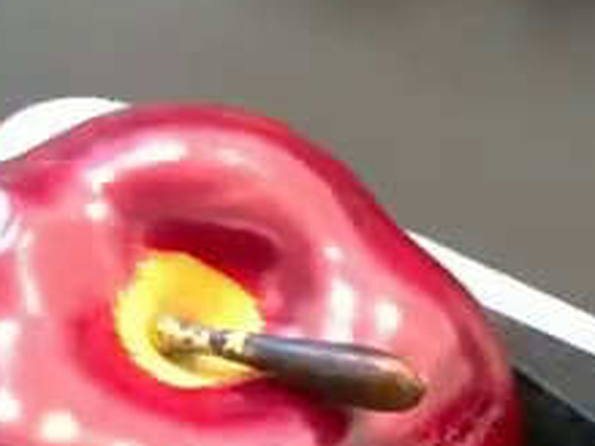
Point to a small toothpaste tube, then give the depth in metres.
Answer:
Not in frame.
